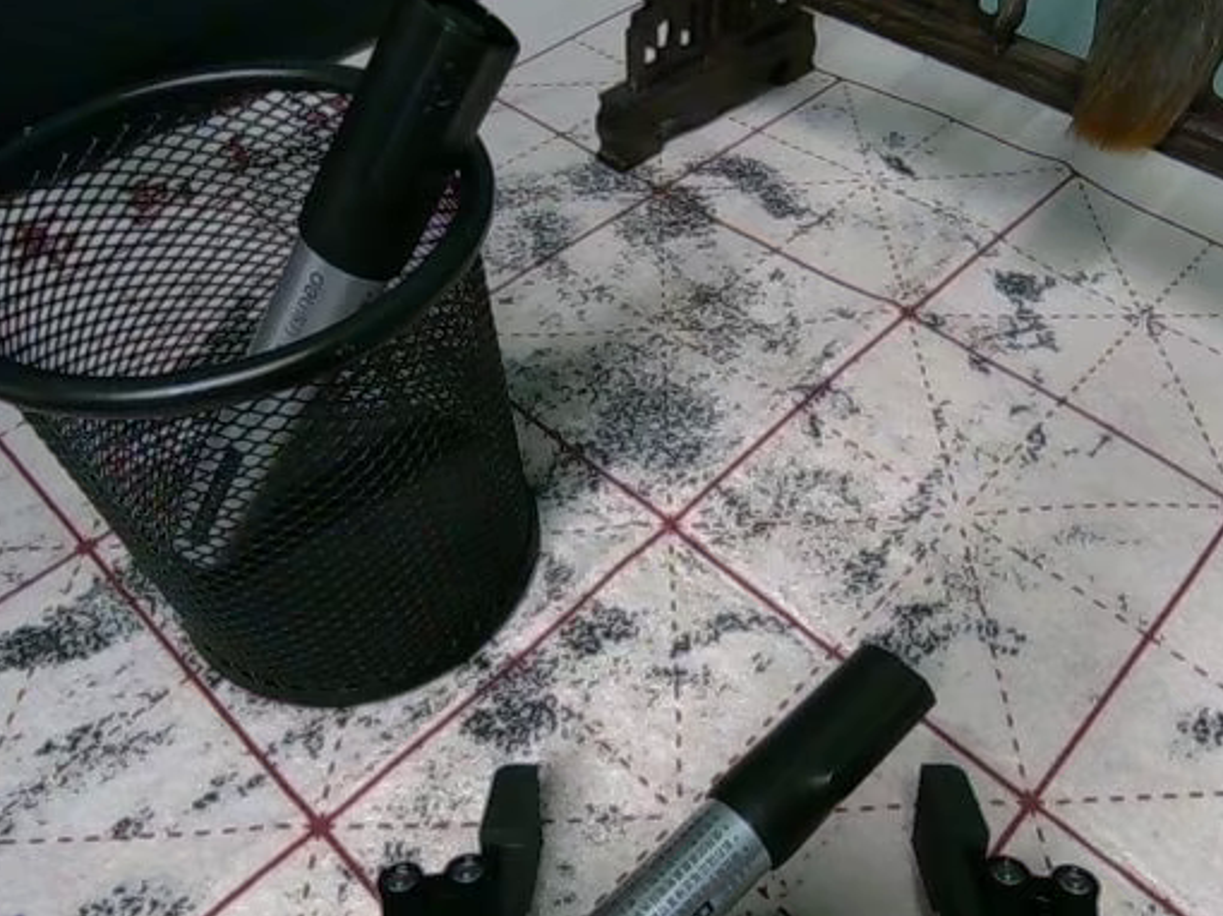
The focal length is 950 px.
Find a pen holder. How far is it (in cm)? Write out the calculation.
Position in the image: (106, 195)
Edge pixels: (184, 79), (265, 693)
Size in the image = sqrt((265 - 184)**2 + (693 - 79)**2) = 619 px
Physical size ~ 12.4 cm
Depth = focal length * physical size / size in the image = 950 * 12.4 / 619 = 19.0 cm
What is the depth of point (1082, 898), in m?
0.131
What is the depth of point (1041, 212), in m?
0.306
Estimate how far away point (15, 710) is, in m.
0.200
